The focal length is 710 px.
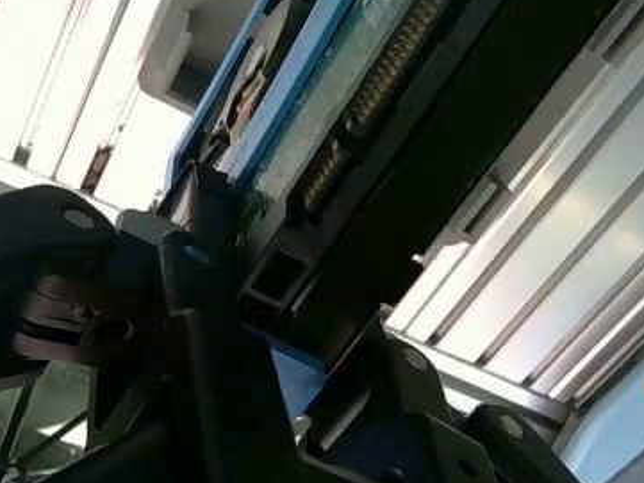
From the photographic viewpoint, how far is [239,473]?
0.239 ft

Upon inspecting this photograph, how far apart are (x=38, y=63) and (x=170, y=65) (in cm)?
7.2

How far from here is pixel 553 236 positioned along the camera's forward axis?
0.45 meters

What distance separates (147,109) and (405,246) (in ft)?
0.96

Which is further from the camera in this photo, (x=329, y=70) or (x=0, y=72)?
(x=0, y=72)

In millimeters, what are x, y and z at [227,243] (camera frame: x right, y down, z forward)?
(-17, 0, 126)

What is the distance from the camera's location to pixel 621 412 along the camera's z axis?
475 millimetres

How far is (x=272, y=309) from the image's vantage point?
0.12 meters

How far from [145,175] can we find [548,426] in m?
0.34

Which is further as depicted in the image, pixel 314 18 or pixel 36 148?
pixel 36 148

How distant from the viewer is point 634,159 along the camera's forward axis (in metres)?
0.43

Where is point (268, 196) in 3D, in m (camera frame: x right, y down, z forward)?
(-0.009, -0.008, 0.123)

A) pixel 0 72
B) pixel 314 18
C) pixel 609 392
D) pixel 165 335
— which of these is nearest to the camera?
pixel 165 335

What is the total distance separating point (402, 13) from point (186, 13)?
0.879 feet

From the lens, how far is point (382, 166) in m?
0.11

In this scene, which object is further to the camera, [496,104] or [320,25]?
[320,25]

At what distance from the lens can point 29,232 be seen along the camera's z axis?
0.10 meters

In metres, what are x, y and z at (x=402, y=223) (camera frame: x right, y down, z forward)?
(0.012, -0.003, 0.111)

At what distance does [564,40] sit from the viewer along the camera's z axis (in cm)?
10.1

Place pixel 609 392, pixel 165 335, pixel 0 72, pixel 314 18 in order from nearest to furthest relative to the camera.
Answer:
pixel 165 335, pixel 314 18, pixel 0 72, pixel 609 392

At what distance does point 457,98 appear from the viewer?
0.10 m

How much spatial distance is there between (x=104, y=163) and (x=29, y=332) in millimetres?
306
